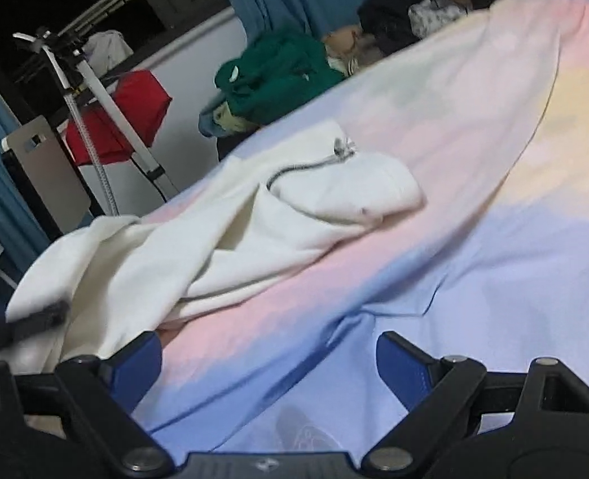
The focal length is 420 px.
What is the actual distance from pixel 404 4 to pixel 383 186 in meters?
1.153

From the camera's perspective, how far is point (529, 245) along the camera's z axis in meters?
0.274

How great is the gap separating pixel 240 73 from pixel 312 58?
0.253 meters

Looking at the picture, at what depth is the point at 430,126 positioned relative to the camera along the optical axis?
49.3 cm

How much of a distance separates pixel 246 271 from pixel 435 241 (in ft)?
0.568

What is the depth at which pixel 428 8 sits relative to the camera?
4.647 feet

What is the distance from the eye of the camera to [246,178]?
55.3 centimetres

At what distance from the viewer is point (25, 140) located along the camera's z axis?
1.014m

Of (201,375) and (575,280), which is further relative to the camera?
(201,375)

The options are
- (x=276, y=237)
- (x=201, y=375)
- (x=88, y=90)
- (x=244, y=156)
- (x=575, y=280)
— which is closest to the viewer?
(x=575, y=280)

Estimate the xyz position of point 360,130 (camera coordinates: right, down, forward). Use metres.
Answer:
(0.089, -0.146, 0.551)

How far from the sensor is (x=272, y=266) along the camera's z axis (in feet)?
1.271

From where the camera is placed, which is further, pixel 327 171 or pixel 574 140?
pixel 327 171

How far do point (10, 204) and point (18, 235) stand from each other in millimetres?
169

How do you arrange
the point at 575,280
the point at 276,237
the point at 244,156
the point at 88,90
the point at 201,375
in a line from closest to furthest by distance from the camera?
the point at 575,280 < the point at 201,375 < the point at 276,237 < the point at 244,156 < the point at 88,90

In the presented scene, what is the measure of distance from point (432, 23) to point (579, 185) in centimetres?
122.7

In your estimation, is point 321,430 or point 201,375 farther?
point 201,375

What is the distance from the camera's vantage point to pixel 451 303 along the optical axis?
0.275m

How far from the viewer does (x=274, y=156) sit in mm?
556

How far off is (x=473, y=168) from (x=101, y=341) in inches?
16.46

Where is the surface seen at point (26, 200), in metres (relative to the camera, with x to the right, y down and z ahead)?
(-0.731, -0.109, 0.987)

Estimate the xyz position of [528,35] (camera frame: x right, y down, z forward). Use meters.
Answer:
(0.377, -0.323, 0.540)

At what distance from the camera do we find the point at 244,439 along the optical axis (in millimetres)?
258
